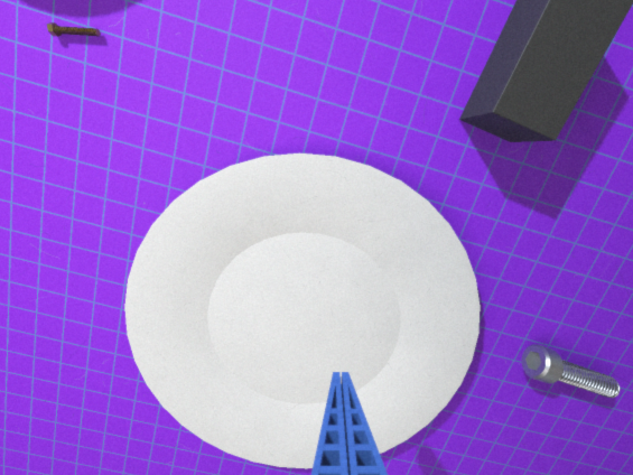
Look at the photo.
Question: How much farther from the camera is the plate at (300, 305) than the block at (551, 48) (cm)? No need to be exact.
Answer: Around 8 centimeters

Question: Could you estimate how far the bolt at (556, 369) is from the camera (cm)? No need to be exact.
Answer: Around 21 centimeters

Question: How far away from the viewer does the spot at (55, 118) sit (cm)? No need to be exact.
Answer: Around 20 centimeters

